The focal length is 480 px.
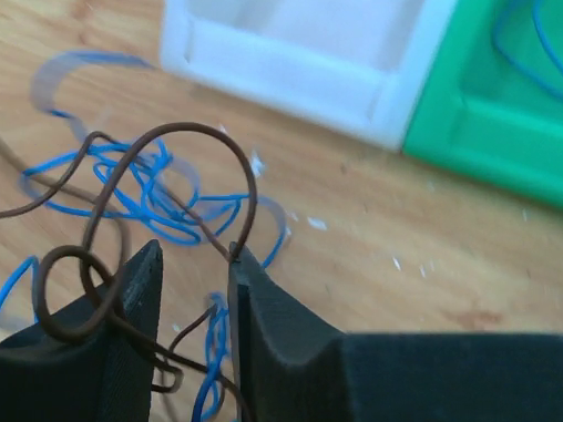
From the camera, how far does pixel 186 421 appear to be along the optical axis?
0.632ft

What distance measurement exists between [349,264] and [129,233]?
0.10 meters

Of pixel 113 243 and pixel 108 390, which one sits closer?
pixel 108 390

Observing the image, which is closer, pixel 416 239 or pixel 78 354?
pixel 78 354

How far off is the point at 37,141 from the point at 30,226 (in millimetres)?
52

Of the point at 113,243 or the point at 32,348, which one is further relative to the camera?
the point at 113,243

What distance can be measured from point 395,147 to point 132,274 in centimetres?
13.2

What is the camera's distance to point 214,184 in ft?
0.77

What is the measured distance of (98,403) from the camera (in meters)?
0.07

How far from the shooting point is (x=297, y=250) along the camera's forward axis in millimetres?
218

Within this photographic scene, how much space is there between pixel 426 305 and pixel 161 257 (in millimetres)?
119

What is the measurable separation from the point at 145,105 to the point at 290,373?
0.23 metres

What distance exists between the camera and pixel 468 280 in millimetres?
211

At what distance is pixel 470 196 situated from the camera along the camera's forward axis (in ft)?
0.74

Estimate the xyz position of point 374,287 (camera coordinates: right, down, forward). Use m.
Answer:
(0.038, 0.032, 0.211)

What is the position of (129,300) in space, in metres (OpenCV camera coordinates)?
(-0.031, 0.018, 0.094)

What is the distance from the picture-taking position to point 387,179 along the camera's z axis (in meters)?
0.23

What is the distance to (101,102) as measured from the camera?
257 mm

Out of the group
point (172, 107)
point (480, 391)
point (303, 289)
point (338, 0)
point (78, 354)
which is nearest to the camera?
point (480, 391)

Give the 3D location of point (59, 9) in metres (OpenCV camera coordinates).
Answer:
(-0.144, -0.131, 0.288)

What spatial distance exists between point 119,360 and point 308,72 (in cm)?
15.6

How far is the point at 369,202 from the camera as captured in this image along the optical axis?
22.6 centimetres

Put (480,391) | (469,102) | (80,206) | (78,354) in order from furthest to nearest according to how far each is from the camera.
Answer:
(80,206)
(469,102)
(78,354)
(480,391)
